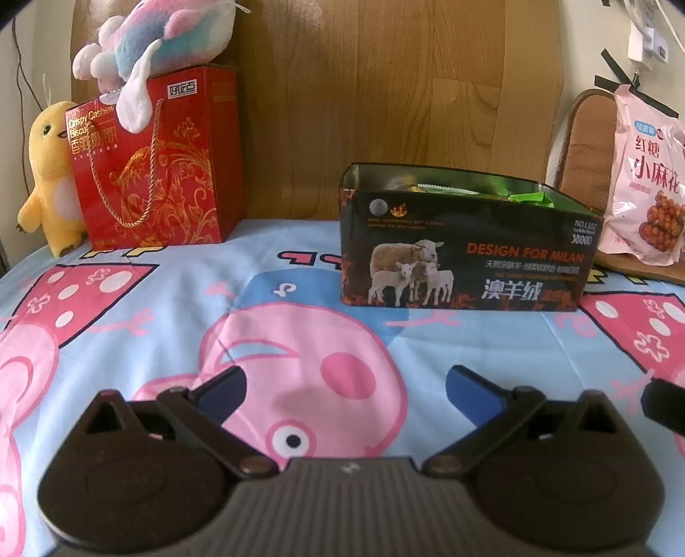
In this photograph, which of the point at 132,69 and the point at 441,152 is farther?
the point at 441,152

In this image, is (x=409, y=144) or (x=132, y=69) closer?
(x=132, y=69)

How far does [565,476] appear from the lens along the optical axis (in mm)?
46

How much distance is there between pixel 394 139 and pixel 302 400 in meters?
0.32

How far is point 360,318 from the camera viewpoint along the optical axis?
21.1 centimetres

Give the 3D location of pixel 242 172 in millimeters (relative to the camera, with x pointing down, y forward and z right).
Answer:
(-152, 365, -136)

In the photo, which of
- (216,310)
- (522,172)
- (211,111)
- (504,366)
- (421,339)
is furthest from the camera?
(522,172)

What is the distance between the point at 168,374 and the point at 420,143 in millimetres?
358

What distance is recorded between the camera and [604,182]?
12.93 inches

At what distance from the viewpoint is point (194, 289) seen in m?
0.24

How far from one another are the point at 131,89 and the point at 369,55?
257 mm

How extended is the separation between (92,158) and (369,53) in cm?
33.4

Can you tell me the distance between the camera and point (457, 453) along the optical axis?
0.202ft

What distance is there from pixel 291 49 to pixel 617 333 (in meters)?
0.44

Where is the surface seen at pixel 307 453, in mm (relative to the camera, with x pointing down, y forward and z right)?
(71, 129, -19)

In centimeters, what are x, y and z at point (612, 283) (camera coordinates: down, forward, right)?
(-1.1, 25.6, 28.1)

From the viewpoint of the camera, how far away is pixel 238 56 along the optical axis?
0.29 meters

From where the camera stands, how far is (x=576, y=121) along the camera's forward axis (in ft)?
0.99

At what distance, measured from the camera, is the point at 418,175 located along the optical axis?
0.29 meters

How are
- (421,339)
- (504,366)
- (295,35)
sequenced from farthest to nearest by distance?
1. (295,35)
2. (421,339)
3. (504,366)

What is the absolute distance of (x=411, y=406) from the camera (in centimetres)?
15.1

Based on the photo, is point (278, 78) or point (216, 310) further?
point (278, 78)

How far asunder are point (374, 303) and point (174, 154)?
245mm
